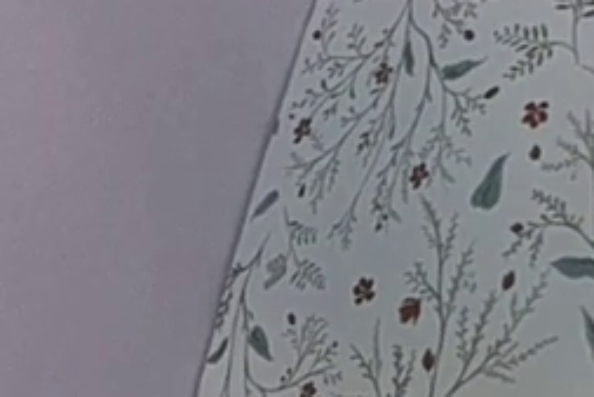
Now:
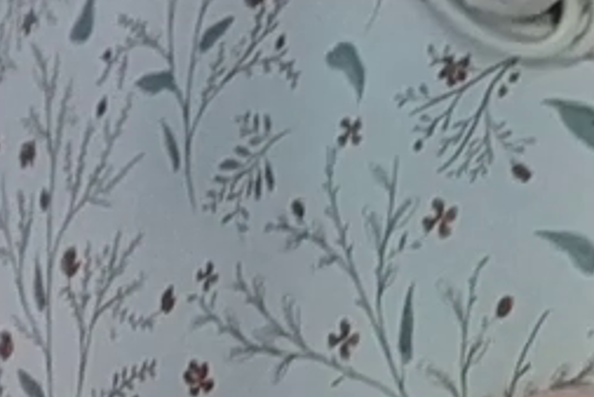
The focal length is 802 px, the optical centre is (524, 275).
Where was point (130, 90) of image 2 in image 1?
[545, 269]
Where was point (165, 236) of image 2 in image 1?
out of view
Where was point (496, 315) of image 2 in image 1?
out of view
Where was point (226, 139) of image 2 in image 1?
out of view
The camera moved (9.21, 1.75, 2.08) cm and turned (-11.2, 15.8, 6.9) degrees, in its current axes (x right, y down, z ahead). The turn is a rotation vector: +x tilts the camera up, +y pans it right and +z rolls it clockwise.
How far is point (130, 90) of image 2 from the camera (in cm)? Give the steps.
In image 1: (545, 269)
Lens distortion: too large to triangulate
Estimated depth ≈ 35.6 cm
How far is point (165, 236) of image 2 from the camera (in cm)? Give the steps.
In image 1: out of view, so can't triangulate
Estimated depth ≈ 34.4 cm
